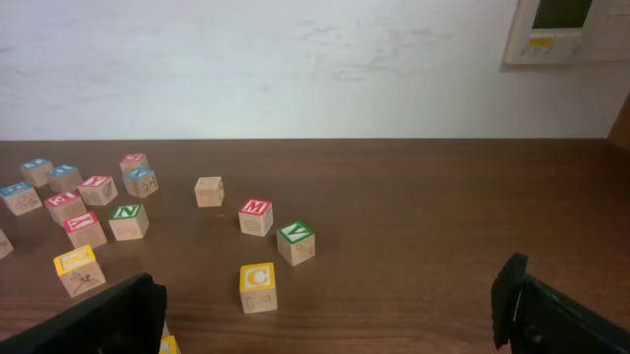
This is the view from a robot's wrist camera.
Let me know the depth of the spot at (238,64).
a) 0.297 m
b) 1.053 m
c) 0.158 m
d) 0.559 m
d)
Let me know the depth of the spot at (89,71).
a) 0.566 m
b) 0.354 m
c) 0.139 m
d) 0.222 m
a)
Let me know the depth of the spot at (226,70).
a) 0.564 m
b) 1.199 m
a)
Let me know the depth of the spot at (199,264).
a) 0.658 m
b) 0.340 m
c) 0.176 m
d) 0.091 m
b)
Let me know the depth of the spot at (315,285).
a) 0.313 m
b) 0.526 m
a)
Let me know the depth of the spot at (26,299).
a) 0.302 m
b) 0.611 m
a)
